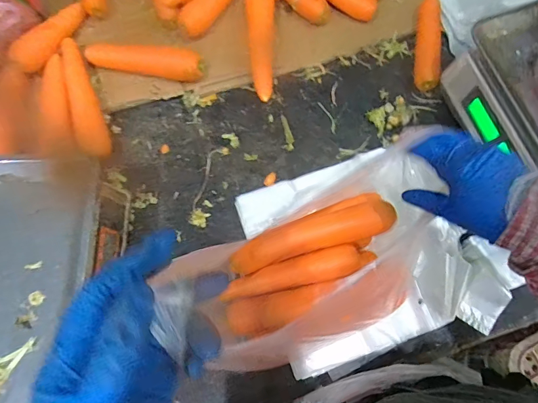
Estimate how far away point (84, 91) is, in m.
0.491
